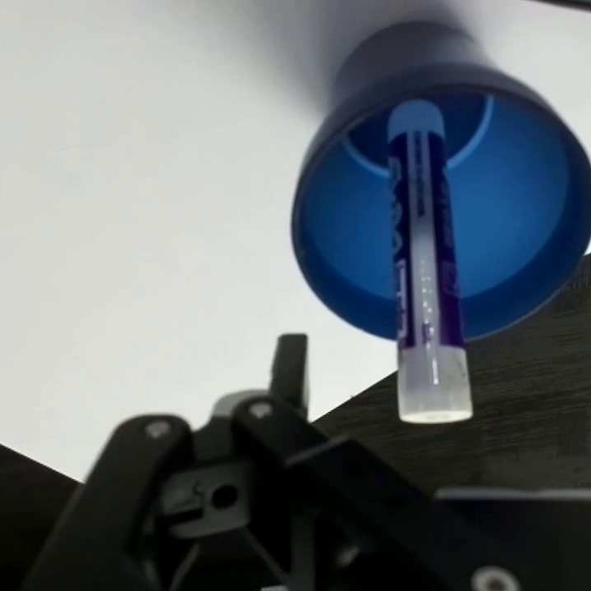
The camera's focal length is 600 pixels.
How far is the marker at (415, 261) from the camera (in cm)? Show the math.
Real span ≈ 1.6 cm
Opposite edges: (394, 263), (454, 260)
Span in the image = sqrt((454 - 394)^2 + (263 - 260)^2) = 60 px
Distance = focal length * real span / span in the image = 600 * 1.6 / 60 = 16.0 cm
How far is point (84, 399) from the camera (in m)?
0.319
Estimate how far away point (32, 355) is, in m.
0.298
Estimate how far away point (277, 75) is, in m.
0.212
